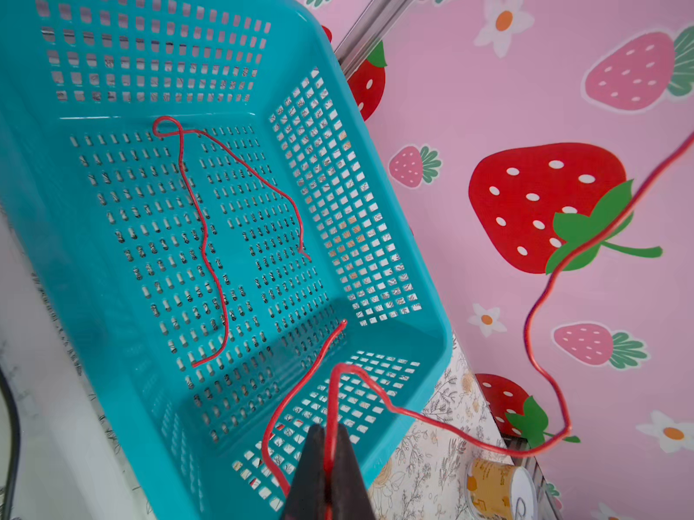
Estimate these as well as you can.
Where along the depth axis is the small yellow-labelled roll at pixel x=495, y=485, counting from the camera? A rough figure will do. In this image, the depth of the small yellow-labelled roll at pixel x=495, y=485 is roughly 0.39 m.
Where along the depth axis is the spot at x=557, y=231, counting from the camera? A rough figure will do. In this image, the depth of the spot at x=557, y=231 is roughly 0.41 m.
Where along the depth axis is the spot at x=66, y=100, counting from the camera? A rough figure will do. In this image, the depth of the spot at x=66, y=100 is roughly 0.20 m.
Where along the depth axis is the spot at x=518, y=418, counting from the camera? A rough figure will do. In this image, the depth of the spot at x=518, y=418 is roughly 0.55 m.
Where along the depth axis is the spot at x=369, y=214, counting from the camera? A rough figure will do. In this image, the depth of the spot at x=369, y=214 is roughly 0.30 m.
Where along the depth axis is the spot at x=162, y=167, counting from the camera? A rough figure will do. In this image, the depth of the spot at x=162, y=167 is roughly 0.25 m.
